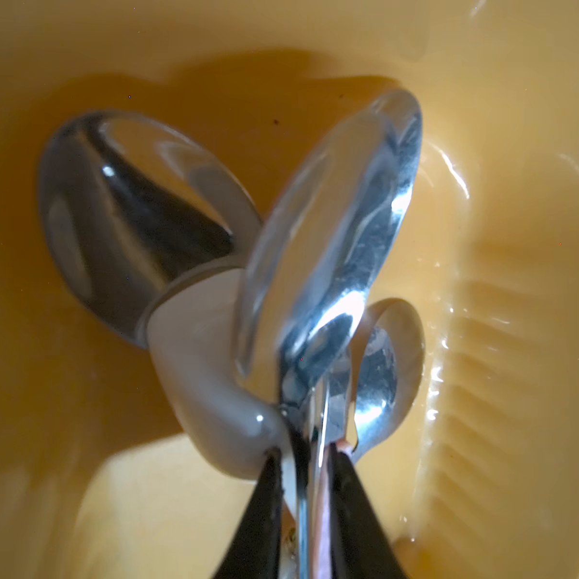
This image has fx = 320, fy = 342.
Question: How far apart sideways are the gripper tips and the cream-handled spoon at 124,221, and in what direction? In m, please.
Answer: 0.041 m to the left

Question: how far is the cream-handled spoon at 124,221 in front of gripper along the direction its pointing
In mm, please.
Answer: 9 mm

